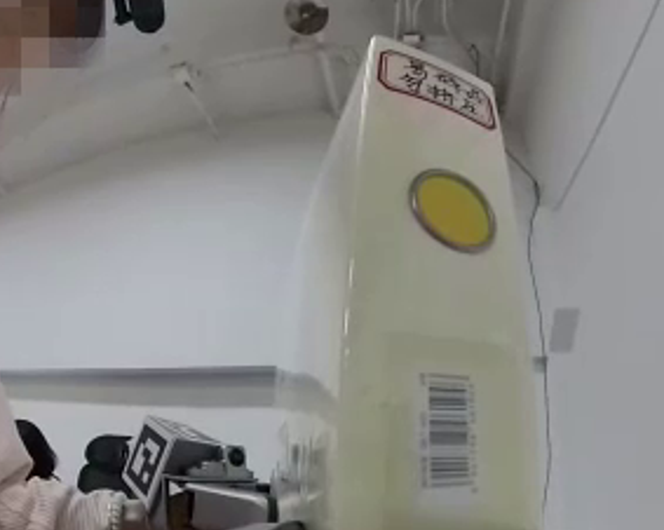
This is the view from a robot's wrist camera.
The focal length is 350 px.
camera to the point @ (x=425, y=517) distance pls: 7 cm
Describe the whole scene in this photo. A tall, pale box-like object stands close to the camera in a white-walled room, with a red-bordered label, a yellow circle and a barcode on its side. Behind it at the lower left is some equipment with a black-and-white square marker, next to part of a person's pale sleeve. Pipes and fixtures run along the ceiling, and a dark cable hangs down the wall on the right.
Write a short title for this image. Pale box towering in a white room
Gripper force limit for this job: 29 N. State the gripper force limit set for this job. The gripper force limit is 29 N.
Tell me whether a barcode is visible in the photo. Yes, a barcode is visible.
